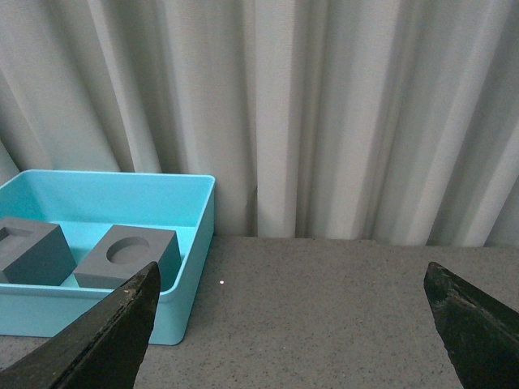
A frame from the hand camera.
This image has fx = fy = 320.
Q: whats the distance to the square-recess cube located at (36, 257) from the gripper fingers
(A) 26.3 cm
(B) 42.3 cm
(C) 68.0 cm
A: (B) 42.3 cm
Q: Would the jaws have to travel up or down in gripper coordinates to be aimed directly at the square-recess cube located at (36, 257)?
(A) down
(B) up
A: (A) down
